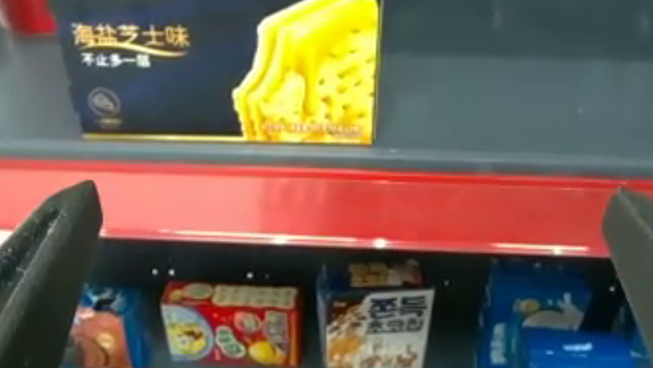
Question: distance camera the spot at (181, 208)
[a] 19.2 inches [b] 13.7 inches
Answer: [b] 13.7 inches

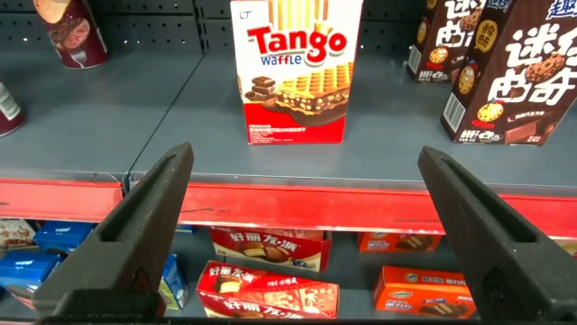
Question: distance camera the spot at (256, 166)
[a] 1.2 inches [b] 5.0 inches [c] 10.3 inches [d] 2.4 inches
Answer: [c] 10.3 inches

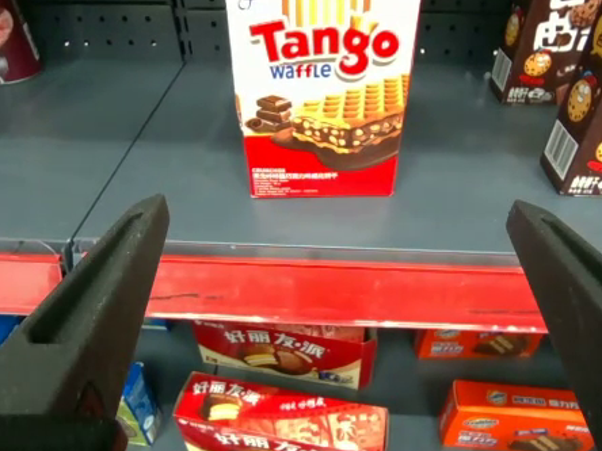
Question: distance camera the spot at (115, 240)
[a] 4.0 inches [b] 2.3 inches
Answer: [a] 4.0 inches

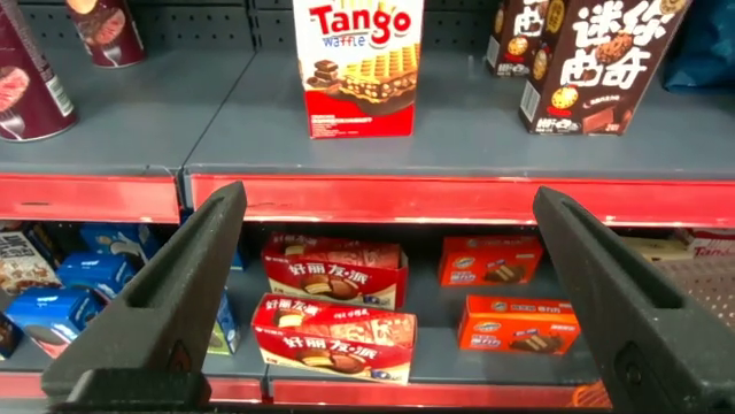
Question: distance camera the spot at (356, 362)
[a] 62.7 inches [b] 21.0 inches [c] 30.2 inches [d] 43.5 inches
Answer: [b] 21.0 inches

